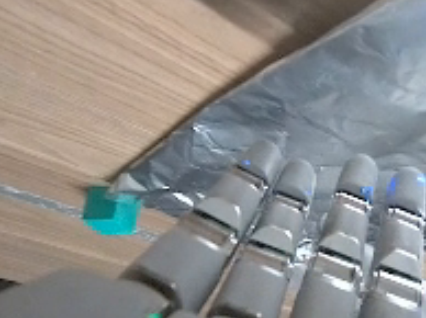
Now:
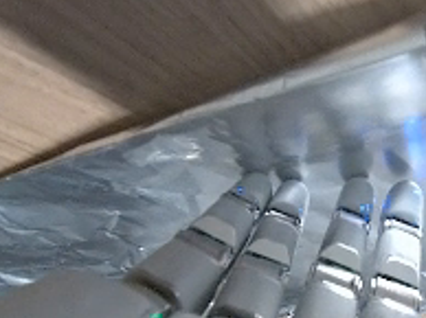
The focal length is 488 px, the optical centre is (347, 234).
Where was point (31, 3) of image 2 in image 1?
out of view
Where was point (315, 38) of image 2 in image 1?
out of view
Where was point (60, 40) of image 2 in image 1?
out of view
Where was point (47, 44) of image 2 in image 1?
out of view
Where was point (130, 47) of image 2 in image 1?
out of view
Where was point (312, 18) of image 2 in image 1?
out of view
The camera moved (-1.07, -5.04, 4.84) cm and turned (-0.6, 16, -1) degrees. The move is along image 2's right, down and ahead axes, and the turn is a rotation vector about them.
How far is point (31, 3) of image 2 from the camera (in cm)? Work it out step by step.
Match in image 1: out of view, so can't triangulate
Depth: about 11.7 cm
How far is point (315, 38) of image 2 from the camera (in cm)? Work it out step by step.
Match in image 1: out of view, so can't triangulate
Depth: about 13.1 cm
